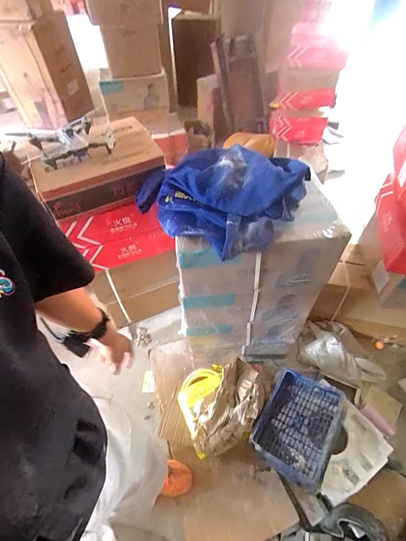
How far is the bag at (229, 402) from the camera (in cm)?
119.8
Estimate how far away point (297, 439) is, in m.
1.089
